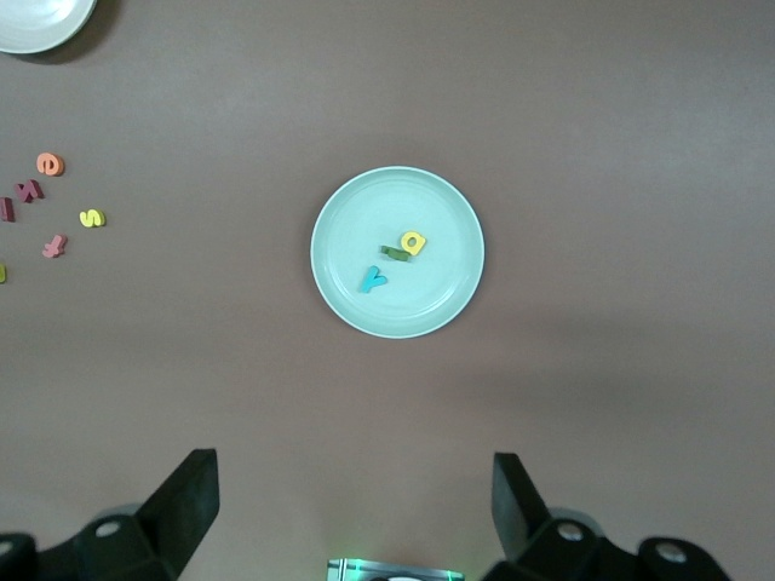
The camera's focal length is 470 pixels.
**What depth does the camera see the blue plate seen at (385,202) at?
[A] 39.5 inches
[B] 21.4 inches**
B

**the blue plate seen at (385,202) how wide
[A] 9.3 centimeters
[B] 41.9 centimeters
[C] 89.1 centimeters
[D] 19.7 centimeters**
D

